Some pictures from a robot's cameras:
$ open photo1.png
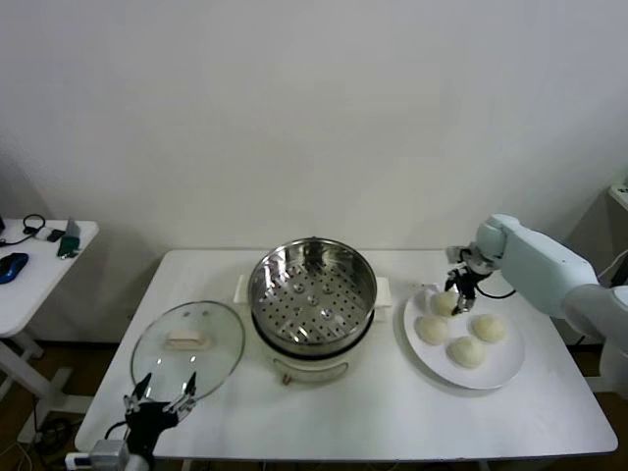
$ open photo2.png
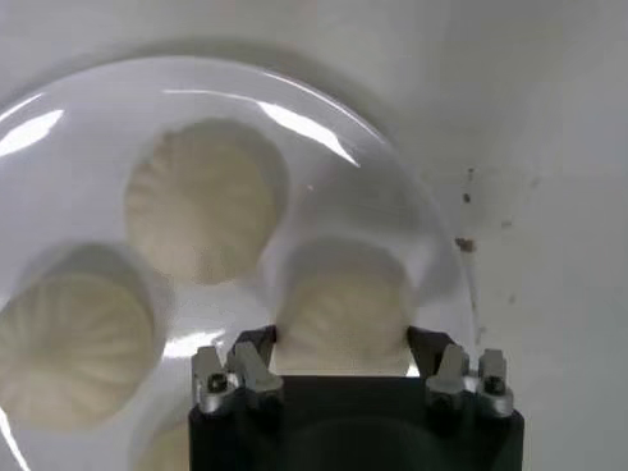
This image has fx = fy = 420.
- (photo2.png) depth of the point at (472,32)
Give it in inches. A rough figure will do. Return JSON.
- {"value_in": 10}
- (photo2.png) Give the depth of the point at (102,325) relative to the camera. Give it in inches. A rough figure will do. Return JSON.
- {"value_in": 10}
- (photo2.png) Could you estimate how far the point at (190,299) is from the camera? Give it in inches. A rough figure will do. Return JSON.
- {"value_in": 10}
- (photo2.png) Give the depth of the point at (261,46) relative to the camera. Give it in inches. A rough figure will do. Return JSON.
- {"value_in": 10}
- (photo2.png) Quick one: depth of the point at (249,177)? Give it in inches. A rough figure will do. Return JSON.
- {"value_in": 10}
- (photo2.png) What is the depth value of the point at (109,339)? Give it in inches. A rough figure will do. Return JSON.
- {"value_in": 9}
